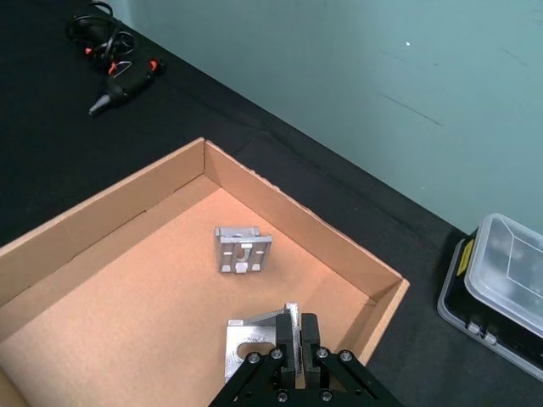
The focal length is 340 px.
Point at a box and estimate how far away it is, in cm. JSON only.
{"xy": [490, 298], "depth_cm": 22.5}
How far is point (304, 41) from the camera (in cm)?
62.3
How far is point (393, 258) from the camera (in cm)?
29.2
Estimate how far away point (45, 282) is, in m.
0.222
